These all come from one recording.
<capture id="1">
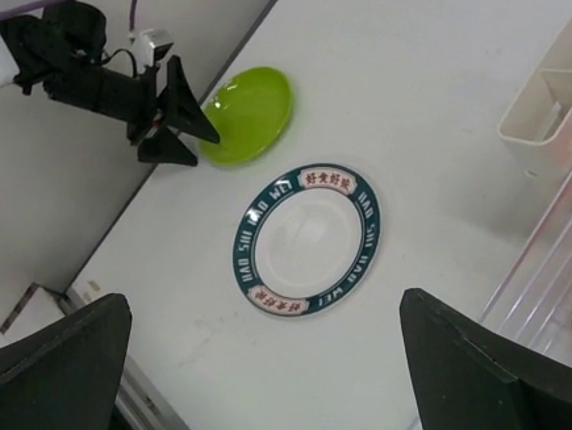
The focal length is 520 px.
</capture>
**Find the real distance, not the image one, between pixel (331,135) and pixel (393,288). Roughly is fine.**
21 cm.

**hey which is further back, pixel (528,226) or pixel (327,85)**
Pixel (327,85).

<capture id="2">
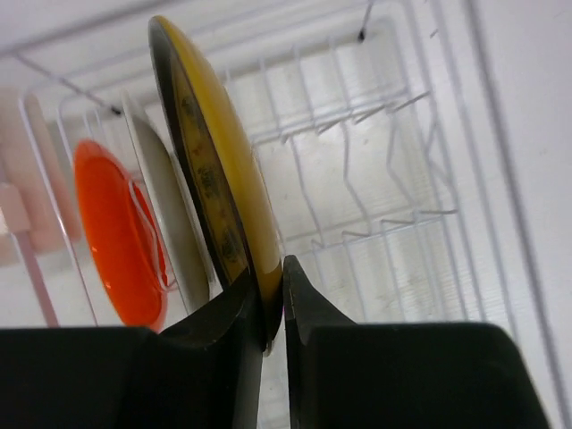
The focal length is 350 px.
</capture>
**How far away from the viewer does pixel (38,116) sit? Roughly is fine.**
26 cm.

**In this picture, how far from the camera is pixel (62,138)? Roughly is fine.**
32 cm.

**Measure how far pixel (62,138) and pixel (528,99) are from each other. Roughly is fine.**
42 cm.

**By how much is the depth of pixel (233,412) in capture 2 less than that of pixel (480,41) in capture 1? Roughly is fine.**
51 cm.

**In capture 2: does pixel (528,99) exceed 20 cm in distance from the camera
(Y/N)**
Y.

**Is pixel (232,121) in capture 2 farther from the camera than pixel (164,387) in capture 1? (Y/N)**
N.

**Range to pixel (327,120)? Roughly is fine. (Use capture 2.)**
31 cm.

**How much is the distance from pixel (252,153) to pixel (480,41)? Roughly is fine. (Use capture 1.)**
29 cm.

